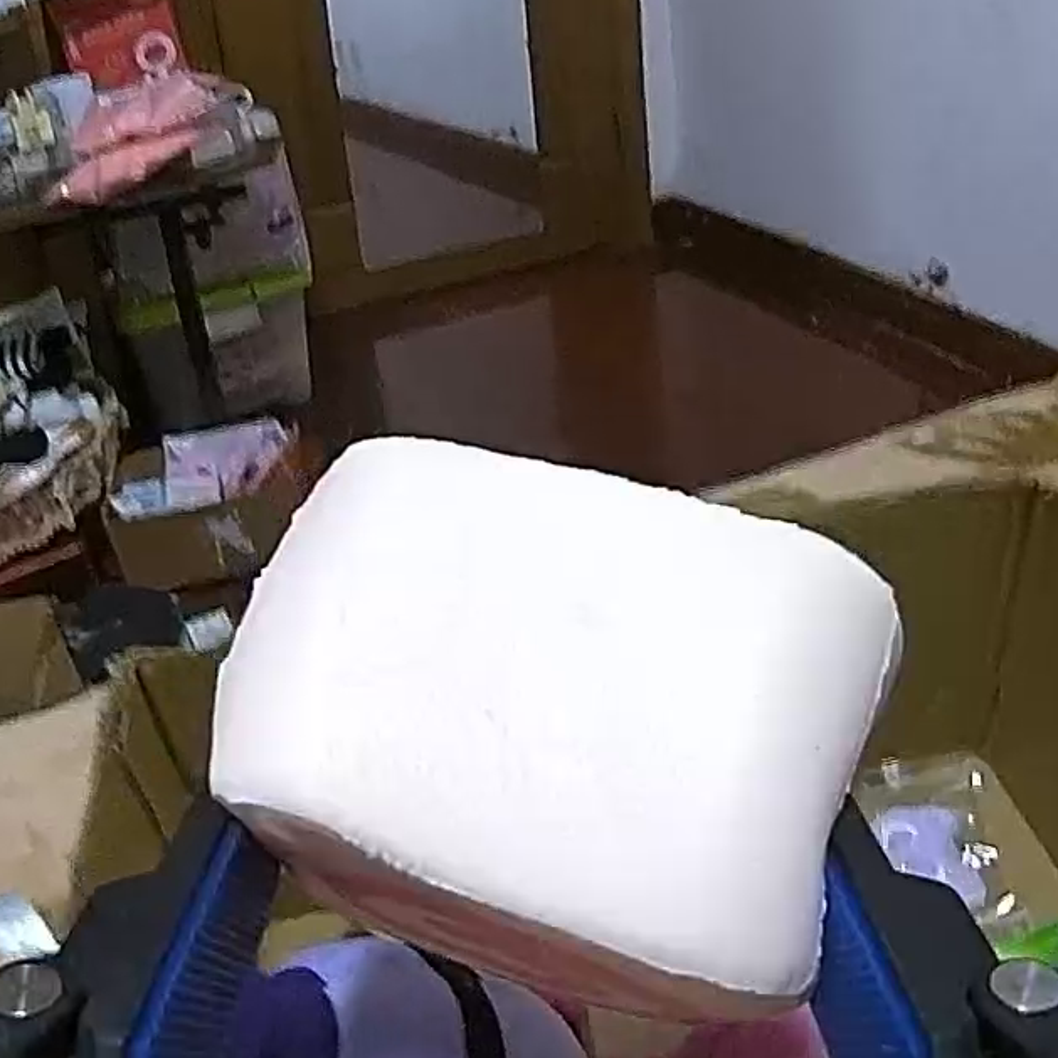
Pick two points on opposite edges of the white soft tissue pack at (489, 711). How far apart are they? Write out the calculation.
Real size ≈ 6.4 cm
Edge pixels: (233, 645), (838, 803)
Apparent size = √((838 - 233)² + (803 - 645)²) = 625 px
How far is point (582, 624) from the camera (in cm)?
10.2
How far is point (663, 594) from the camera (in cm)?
10.3
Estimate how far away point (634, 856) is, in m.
0.089
